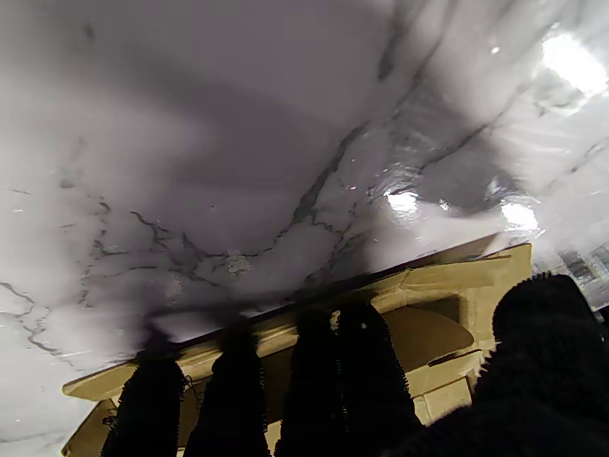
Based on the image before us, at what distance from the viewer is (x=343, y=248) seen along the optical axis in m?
0.123

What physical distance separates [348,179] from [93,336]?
0.093 metres

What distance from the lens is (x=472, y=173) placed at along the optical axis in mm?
109

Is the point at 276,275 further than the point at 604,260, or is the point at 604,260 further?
the point at 604,260

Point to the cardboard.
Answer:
(435, 305)

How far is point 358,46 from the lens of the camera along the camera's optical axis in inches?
2.40

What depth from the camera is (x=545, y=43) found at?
2.91 inches

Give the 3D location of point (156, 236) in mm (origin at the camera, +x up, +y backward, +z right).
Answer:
(-2, -86, -33)

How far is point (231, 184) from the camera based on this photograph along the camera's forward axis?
0.079 m

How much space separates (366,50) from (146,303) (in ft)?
0.297

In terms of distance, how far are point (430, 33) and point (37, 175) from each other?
2.66 inches

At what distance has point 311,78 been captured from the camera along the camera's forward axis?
63 mm

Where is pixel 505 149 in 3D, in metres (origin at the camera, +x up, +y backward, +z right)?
(0.021, -0.104, 0.053)

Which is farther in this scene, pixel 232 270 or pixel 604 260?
pixel 604 260

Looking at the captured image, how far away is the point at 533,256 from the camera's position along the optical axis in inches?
8.37

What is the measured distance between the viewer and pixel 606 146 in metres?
0.124

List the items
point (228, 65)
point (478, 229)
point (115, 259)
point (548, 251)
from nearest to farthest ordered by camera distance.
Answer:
point (228, 65), point (115, 259), point (478, 229), point (548, 251)

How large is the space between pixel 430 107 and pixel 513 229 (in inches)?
4.21
